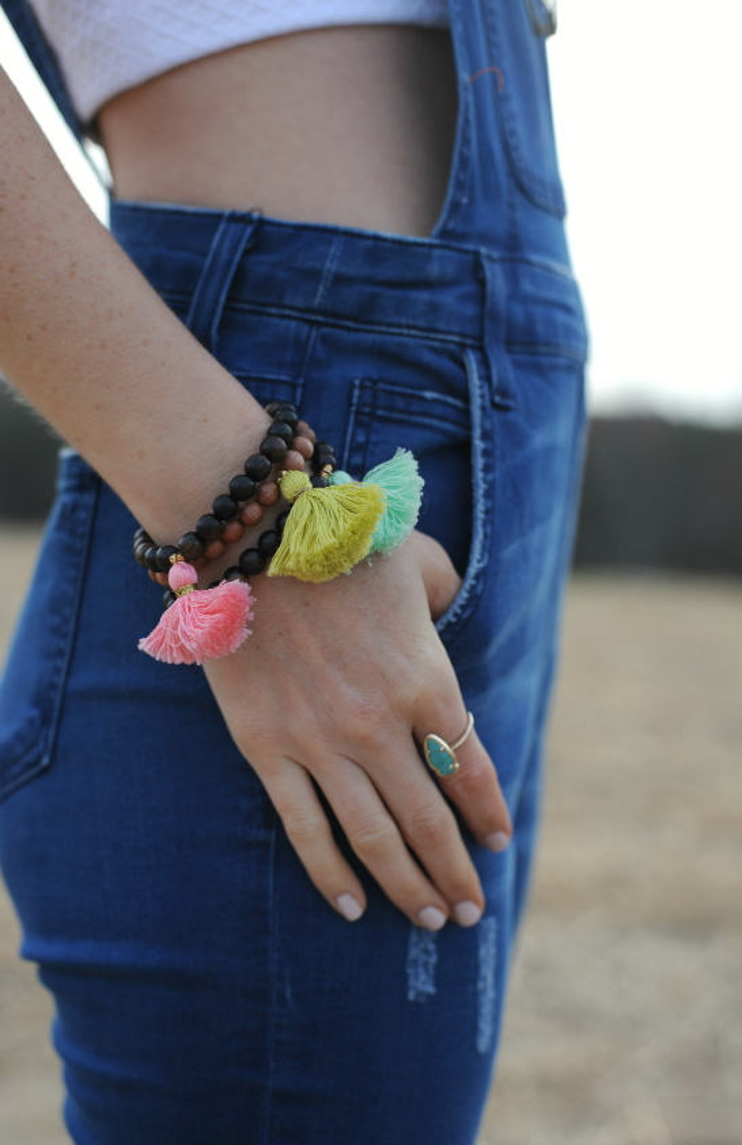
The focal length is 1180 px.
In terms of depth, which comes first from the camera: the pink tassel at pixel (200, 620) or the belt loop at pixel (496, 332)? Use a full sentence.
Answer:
The nearer to the camera, of the pink tassel at pixel (200, 620) and the belt loop at pixel (496, 332), is the pink tassel.
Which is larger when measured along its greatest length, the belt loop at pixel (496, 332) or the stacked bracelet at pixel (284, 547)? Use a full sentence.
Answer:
The larger object between the belt loop at pixel (496, 332) and the stacked bracelet at pixel (284, 547) turns out to be the stacked bracelet.
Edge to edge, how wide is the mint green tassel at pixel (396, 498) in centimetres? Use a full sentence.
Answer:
The width across the mint green tassel at pixel (396, 498) works out to 3.0 centimeters.
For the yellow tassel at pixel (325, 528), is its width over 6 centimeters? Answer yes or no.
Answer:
No.
